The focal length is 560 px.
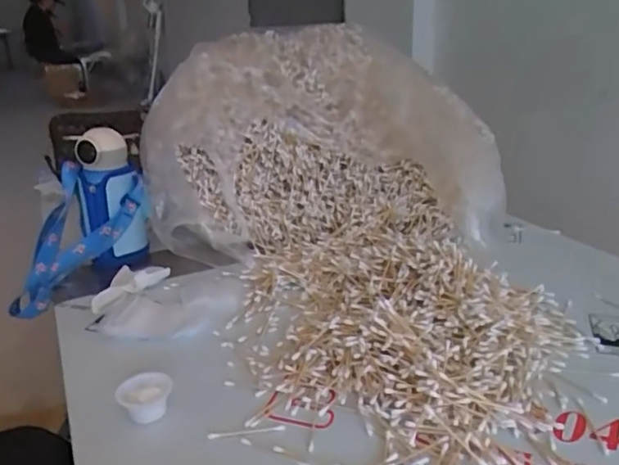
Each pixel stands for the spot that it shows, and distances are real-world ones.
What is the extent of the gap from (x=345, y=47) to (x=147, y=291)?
0.52 m

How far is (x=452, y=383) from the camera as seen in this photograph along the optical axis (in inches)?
21.00

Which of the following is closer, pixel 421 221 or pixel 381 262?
pixel 381 262

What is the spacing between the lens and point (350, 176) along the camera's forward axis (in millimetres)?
944

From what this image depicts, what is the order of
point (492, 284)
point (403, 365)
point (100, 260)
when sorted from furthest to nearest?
point (100, 260)
point (492, 284)
point (403, 365)

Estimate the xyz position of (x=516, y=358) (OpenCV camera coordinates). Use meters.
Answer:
(0.220, 0.135, 0.595)

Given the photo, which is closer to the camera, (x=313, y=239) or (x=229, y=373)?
(x=229, y=373)

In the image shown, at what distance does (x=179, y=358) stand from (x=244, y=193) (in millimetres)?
304

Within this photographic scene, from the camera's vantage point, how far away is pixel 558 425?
0.51 meters

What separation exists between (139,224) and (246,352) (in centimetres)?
38.9

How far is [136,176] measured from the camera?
87.6 cm

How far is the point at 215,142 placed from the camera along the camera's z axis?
34.67 inches

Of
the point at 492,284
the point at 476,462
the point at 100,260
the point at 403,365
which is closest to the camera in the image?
the point at 476,462

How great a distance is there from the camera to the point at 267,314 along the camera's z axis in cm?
72.2

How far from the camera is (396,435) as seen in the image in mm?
513

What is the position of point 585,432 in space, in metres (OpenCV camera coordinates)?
(0.251, 0.182, 0.509)

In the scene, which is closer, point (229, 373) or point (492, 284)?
point (229, 373)

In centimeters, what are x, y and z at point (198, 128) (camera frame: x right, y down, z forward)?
(-17.9, -16.9, 90.5)

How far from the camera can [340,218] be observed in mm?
932

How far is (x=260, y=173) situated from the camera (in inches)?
35.48

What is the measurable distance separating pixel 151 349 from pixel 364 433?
28.9 centimetres

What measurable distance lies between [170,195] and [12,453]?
457 millimetres

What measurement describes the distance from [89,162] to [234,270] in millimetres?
273
